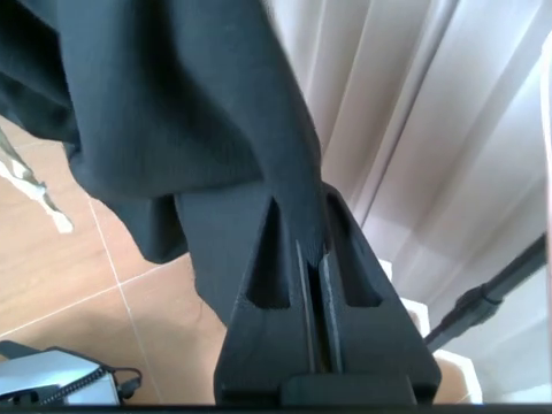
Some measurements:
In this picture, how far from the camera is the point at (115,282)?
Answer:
Around 120.2 centimeters.
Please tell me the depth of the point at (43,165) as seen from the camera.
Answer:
Maybe 143.4 centimeters.
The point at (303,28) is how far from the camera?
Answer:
Roughly 119.6 centimeters from the viewpoint.
